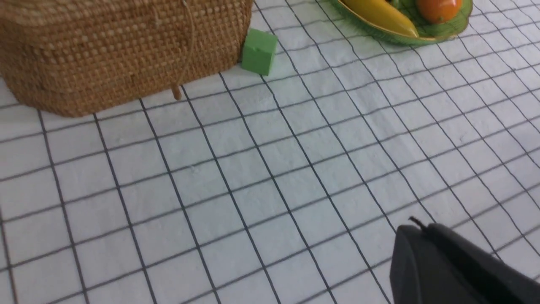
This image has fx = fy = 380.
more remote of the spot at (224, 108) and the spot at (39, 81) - The spot at (224, 108)
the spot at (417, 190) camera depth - 42 centimeters
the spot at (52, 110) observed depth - 37 centimeters
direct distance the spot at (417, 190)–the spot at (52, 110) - 39 centimeters
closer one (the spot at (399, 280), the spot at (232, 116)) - The spot at (399, 280)
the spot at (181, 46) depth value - 38 centimeters
